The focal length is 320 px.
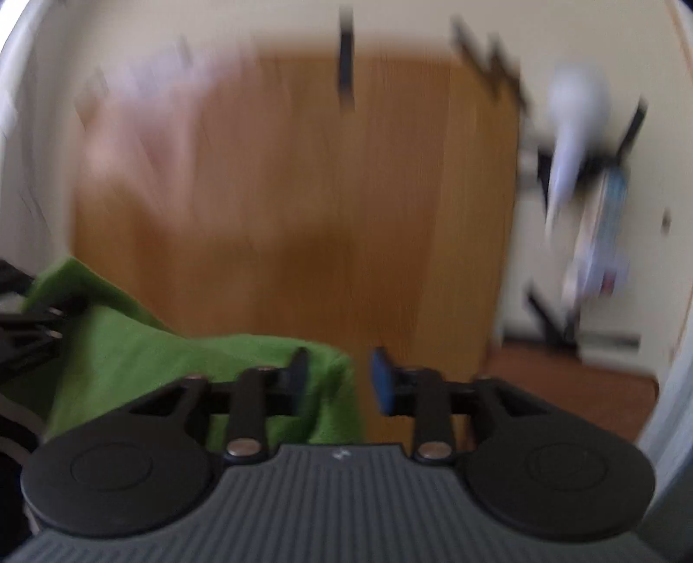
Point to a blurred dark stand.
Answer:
[593, 164]

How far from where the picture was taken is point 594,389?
246 mm

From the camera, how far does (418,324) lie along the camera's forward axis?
308 millimetres

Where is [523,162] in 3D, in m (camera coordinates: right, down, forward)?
(0.168, -0.109, 0.249)

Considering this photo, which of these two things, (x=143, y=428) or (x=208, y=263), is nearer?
(x=143, y=428)

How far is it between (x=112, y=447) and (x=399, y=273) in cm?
27.8

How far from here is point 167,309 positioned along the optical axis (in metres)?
0.383

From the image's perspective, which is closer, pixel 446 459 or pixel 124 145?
pixel 446 459

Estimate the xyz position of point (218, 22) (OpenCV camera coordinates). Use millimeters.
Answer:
(-172, -358, 314)

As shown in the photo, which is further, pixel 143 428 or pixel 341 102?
pixel 341 102

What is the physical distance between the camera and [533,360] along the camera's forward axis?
0.273 meters

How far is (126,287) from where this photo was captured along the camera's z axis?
405mm

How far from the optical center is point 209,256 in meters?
0.347

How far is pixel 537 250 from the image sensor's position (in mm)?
259

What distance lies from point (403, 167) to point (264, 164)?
0.142 m

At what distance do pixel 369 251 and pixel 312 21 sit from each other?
0.936 feet

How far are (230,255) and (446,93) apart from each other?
11.03 inches

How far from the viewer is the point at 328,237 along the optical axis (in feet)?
1.016
